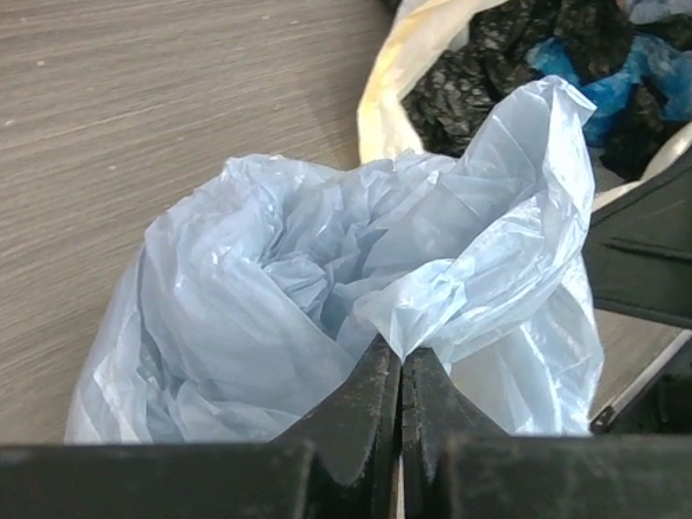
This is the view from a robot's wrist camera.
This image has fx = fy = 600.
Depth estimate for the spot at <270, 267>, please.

Approx. 17.7 centimetres

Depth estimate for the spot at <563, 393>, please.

Approx. 17.0 centimetres

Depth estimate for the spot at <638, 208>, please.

Approx. 19.6 centimetres

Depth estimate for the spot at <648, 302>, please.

Approx. 19.6 centimetres

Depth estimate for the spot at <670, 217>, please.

Approx. 19.2 centimetres

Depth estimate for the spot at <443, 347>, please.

Approx. 13.6 centimetres

